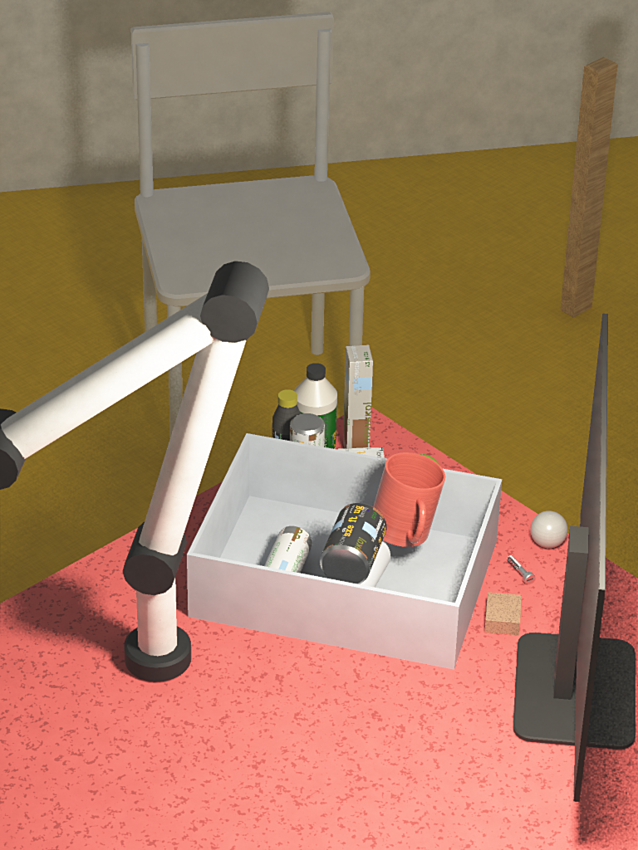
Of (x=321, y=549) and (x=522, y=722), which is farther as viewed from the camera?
(x=321, y=549)

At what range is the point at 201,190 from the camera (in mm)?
5057

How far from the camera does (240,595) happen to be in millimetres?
3403

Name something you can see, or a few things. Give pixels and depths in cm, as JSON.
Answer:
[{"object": "mug", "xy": [409, 497], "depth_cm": 343.1}, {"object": "ball", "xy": [548, 529], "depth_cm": 355.9}]

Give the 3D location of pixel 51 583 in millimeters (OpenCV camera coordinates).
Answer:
(-398, 237, 3509)

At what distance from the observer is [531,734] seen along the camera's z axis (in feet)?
10.70

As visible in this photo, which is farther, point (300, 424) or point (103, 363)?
point (300, 424)

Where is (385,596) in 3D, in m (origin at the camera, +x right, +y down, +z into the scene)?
(0.093, 0.242, 3.330)

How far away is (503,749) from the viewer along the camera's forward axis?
3250 mm

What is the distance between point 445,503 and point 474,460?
1.50 metres

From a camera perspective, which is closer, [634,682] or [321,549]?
[634,682]

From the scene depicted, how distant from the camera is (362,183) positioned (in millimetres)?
5973

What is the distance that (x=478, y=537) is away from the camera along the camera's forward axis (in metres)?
3.43

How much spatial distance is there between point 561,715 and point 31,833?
753mm

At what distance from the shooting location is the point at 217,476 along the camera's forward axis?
5011 millimetres

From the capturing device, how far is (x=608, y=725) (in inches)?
129.01

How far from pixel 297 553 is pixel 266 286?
2.054 feet

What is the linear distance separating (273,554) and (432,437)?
1.68 m
